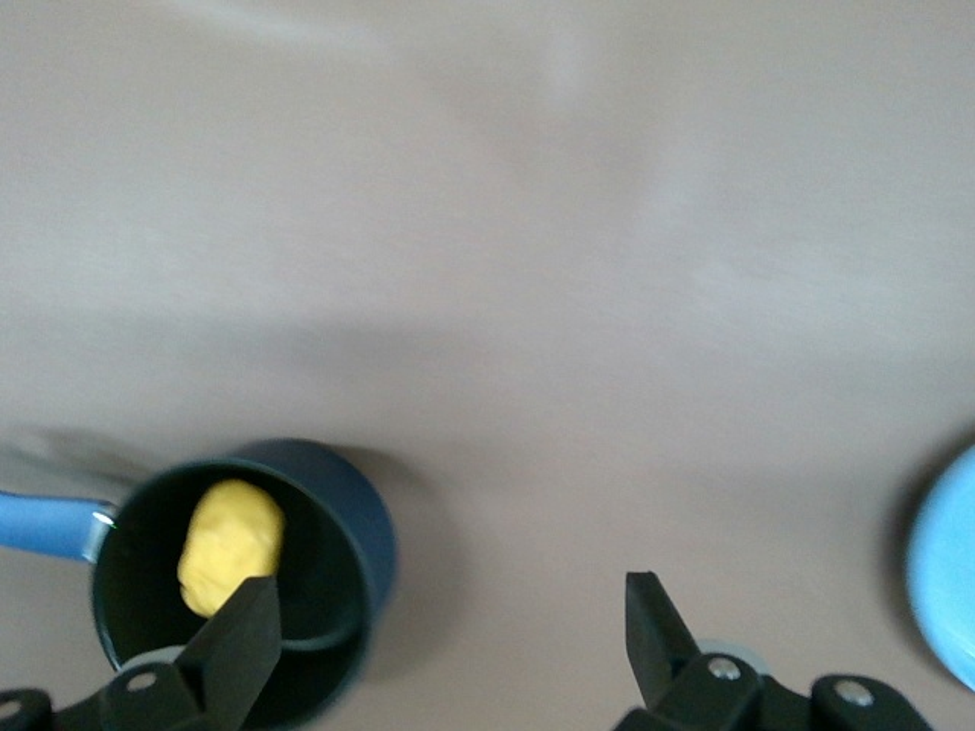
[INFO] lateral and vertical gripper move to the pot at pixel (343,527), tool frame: Left by 3 in and down by 2 in.
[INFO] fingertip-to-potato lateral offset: Left by 6 in.
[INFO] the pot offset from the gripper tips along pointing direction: 6 in.
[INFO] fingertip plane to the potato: 8 in.
